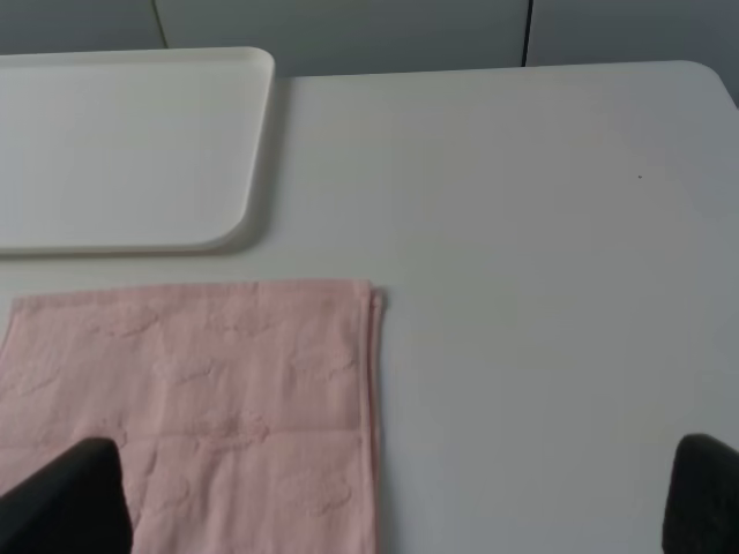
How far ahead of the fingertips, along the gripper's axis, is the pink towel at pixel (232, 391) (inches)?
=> 9.9 inches
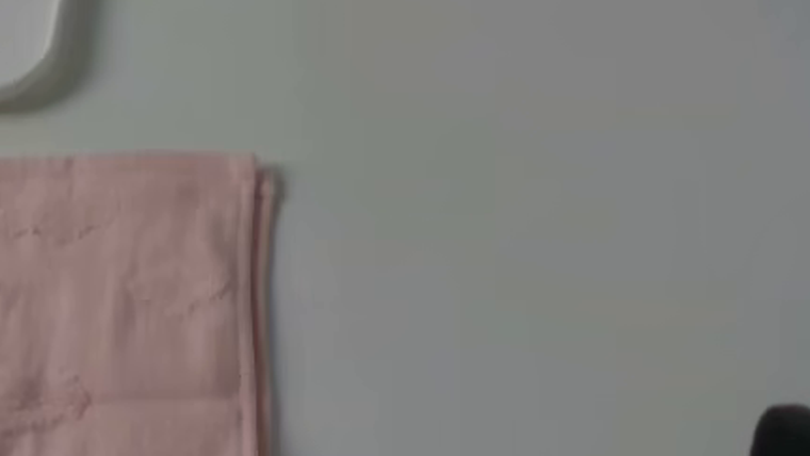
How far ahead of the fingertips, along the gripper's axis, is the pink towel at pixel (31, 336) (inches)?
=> 9.9 inches
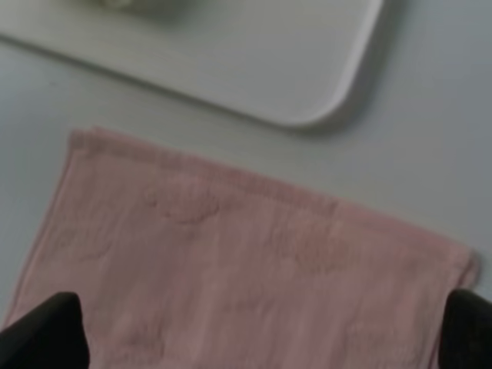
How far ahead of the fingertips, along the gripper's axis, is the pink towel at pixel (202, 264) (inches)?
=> 5.3 inches
